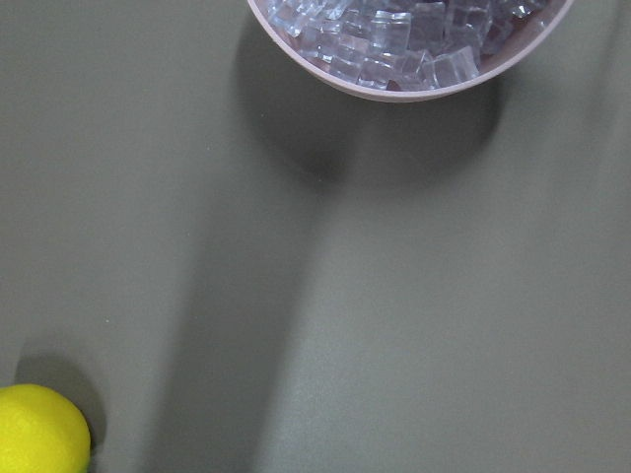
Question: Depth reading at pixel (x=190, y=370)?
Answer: The picture puts pixel (x=190, y=370) at a depth of 36.0 centimetres.

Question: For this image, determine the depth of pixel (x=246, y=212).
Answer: Measured from the camera, pixel (x=246, y=212) is 35.3 centimetres away.

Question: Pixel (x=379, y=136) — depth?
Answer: The z-distance from the camera to pixel (x=379, y=136) is 34.5 centimetres.

